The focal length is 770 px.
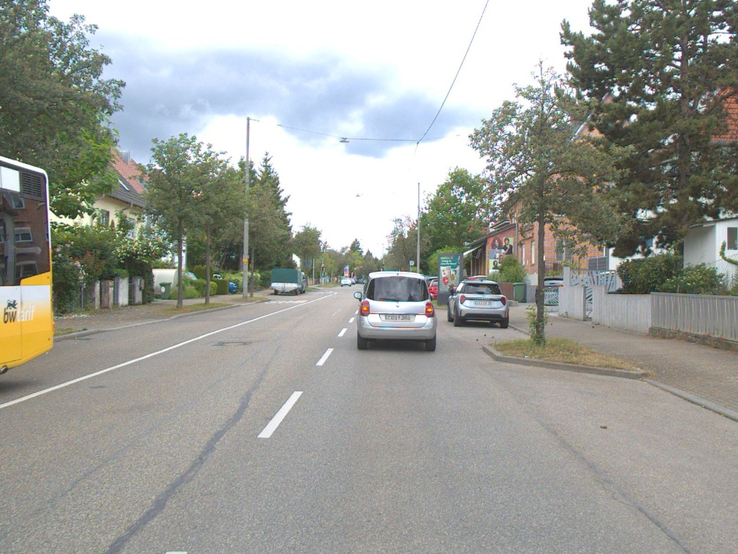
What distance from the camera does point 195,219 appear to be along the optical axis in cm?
2987

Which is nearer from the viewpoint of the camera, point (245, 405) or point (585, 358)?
point (245, 405)

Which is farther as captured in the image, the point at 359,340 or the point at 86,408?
the point at 359,340

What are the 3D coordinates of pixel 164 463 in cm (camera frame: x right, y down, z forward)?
(-167, 146, 635)

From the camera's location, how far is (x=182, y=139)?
30652 millimetres

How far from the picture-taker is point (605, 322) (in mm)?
23719

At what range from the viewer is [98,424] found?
810cm

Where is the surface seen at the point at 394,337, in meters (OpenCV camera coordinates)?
(0.50, 1.12, 15.04)

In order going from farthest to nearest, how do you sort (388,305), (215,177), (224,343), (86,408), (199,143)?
(215,177) > (199,143) > (224,343) > (388,305) > (86,408)

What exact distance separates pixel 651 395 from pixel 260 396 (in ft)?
17.6

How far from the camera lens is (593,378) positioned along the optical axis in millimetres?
12239

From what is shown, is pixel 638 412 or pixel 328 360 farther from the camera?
pixel 328 360

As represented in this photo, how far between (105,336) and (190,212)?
413 inches

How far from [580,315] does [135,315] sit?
16.2m

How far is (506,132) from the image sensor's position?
1552cm

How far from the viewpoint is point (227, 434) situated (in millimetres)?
7551

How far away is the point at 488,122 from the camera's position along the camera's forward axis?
53.2 ft

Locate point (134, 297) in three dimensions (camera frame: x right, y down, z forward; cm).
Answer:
(-1040, 85, 3433)

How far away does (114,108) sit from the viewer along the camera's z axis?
633 inches

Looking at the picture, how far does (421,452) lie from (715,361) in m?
8.40

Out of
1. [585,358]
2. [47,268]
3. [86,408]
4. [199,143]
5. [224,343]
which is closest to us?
[86,408]

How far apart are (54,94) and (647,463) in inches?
510

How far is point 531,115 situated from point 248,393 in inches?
321
